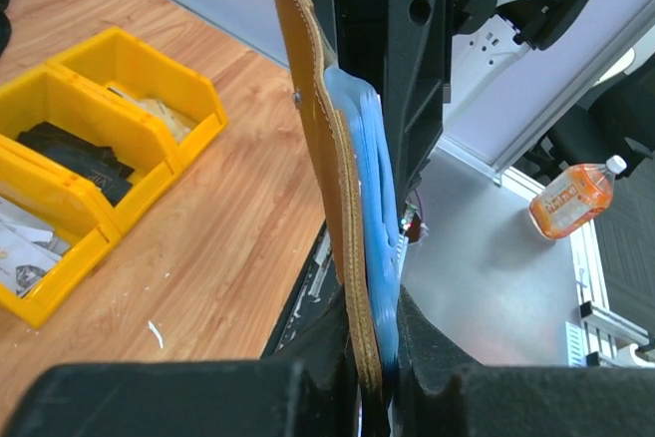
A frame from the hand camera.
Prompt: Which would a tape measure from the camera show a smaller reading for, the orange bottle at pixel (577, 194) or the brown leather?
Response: the brown leather

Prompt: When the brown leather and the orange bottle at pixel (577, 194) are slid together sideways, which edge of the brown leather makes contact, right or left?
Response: right

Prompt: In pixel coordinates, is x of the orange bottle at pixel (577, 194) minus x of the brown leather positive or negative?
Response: positive

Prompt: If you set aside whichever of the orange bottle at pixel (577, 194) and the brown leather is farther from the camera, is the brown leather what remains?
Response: yes

